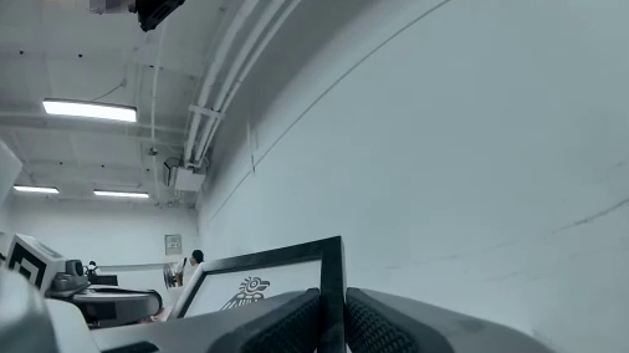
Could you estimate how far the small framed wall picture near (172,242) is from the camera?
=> 413.3 centimetres
